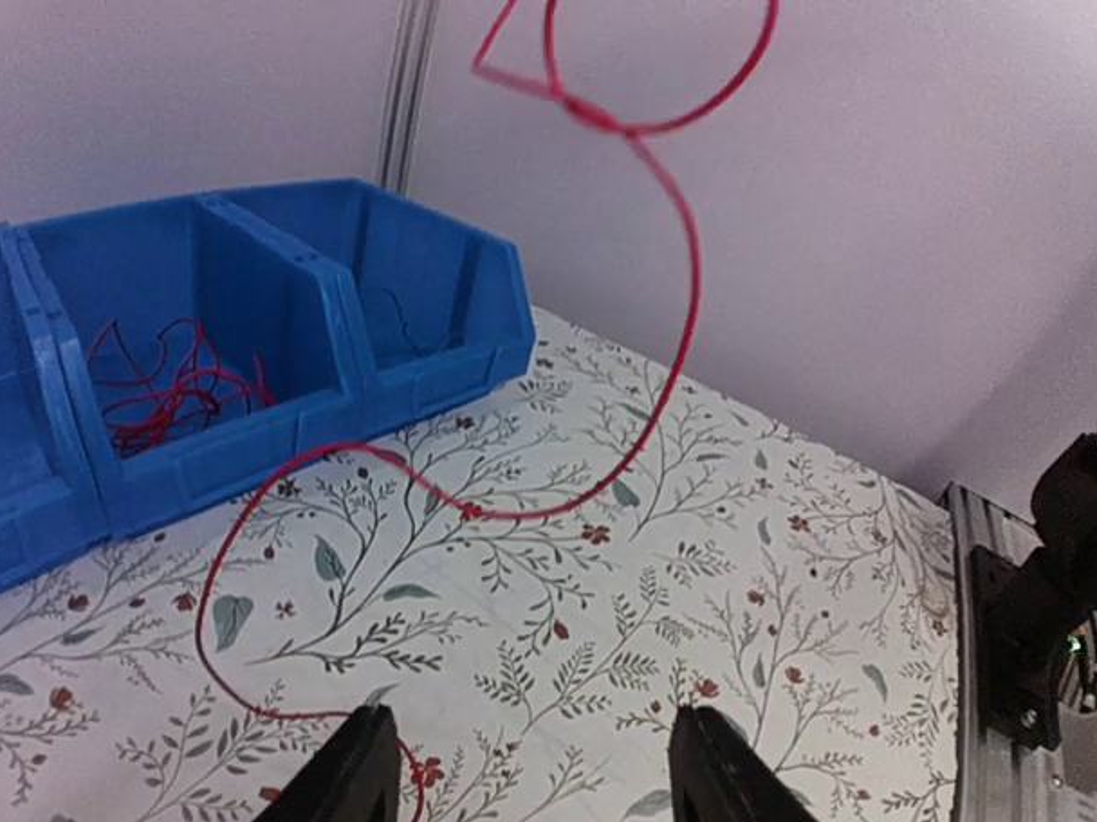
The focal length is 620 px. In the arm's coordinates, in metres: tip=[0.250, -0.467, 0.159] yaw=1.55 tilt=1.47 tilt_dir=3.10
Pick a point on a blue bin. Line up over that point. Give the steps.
Blue bin: at (148, 265)
Going straight down, the gripper lands: below the picture
Error right in the picture ~ -0.279 m
Error up in the picture ~ 0.339 m
Picture right, in the arm's axes = (cos(yaw), sin(yaw)) = (cos(1.55), sin(1.55)) = (0.021, 1.000)
Picture up, in the arm's axes = (-sin(yaw), cos(yaw)) = (-1.000, 0.021)
Move = error right * picture right + error up * picture up = -0.279 * (0.021, 1.000) + 0.339 * (-1.000, 0.021) = (-0.345, -0.272) m
New position = tip + move = (0.250, -0.467) + (-0.345, -0.272) = (-0.095, -0.739) m
Distance to move = sqrt((-0.345)**2 + (-0.272)**2) = 0.439 m
Lined up before moving (within 0.02 m)? 0.439 >= 0.02, so no
